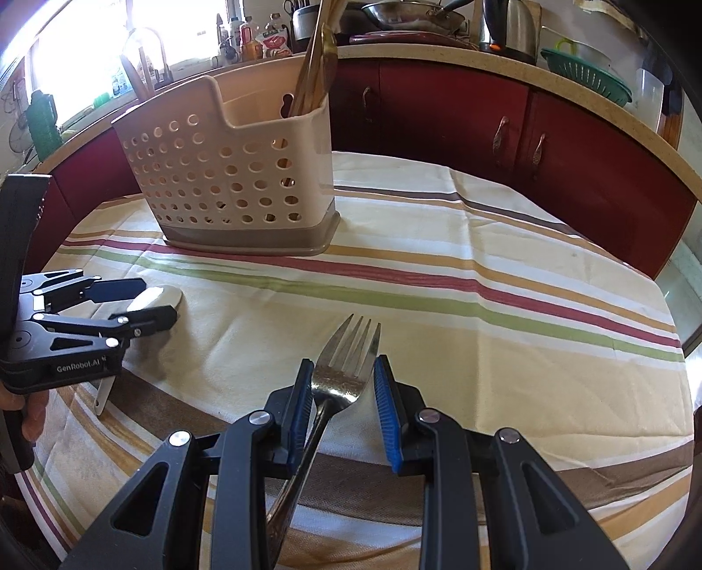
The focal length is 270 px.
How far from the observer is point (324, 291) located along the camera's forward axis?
17.8cm

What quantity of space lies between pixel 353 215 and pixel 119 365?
214 mm

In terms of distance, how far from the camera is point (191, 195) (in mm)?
172

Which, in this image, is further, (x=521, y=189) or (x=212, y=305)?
(x=521, y=189)

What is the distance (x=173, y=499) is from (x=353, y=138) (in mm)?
799

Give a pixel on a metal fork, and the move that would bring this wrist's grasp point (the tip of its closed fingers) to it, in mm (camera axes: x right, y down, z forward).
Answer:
[346,373], offset (1, -3, -9)

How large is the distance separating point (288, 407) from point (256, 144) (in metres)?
0.142

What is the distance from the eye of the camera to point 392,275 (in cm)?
18.3

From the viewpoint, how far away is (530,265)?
0.185 meters

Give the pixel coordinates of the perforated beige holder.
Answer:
(236, 176)

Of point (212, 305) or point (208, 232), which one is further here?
point (208, 232)

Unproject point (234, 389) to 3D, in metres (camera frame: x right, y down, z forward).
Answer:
(-0.061, 0.050, 0.137)

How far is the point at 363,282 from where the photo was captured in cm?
18.1

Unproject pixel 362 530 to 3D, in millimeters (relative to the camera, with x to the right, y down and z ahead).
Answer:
(9, 104, 88)

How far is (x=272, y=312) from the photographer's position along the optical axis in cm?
16.9

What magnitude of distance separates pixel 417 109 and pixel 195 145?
0.521m

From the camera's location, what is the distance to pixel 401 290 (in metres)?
0.174

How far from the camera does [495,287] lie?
0.562 ft
